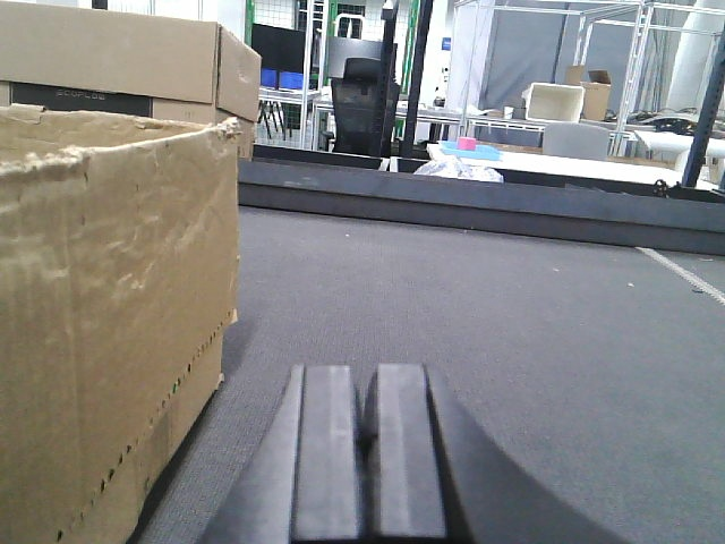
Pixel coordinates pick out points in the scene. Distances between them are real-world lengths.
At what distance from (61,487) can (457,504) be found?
19.8 cm

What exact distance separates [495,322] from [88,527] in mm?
454

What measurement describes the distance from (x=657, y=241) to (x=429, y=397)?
1.053m

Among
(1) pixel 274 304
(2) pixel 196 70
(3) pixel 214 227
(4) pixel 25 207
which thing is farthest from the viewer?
(2) pixel 196 70

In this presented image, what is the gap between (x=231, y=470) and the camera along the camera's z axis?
356 mm

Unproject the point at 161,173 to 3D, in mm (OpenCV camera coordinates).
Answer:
(-96, -38, 270)

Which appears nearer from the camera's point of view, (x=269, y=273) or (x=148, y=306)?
(x=148, y=306)

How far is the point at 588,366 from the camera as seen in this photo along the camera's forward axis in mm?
529

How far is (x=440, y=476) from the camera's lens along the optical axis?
0.081 metres

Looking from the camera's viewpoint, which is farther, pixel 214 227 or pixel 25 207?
pixel 214 227

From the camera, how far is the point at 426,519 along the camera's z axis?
74 mm

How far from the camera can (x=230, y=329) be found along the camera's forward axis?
1.900 ft

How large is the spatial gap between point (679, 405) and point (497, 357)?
15.2cm

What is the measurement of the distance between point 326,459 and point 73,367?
0.152 meters

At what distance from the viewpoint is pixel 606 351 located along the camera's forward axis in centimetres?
56.1

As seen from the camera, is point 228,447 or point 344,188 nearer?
point 228,447

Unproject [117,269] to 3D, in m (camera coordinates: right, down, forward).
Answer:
(-0.099, 0.006, 0.228)

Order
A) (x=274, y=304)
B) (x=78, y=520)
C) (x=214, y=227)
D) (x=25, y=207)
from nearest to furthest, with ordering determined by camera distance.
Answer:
(x=25, y=207)
(x=78, y=520)
(x=214, y=227)
(x=274, y=304)

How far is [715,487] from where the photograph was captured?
0.375 metres

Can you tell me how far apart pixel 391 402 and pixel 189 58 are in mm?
966

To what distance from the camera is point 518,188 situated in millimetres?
1043

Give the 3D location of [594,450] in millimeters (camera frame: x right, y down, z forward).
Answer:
(165, 141, 403)

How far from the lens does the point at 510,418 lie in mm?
436
